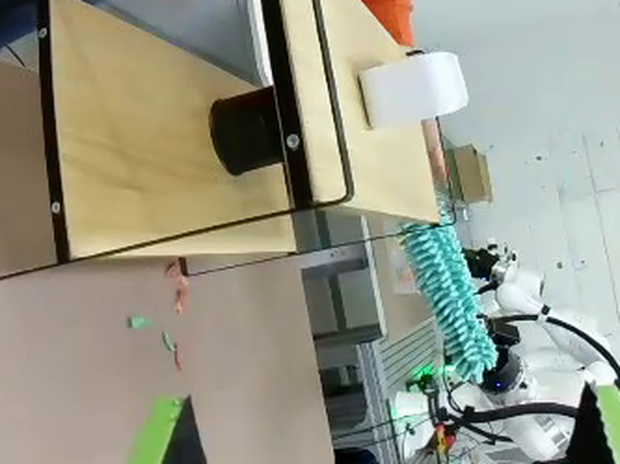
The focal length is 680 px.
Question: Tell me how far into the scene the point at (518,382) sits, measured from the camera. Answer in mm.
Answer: Looks like 1072 millimeters.

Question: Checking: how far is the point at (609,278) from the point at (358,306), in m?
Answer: Close to 1.373 meters.

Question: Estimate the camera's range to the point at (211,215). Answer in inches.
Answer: The point at (211,215) sits about 24.8 inches away.

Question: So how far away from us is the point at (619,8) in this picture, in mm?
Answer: It's about 3316 millimeters away.

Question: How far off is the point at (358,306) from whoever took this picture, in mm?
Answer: Somewhere near 3514 millimeters.

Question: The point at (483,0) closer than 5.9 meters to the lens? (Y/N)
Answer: Y

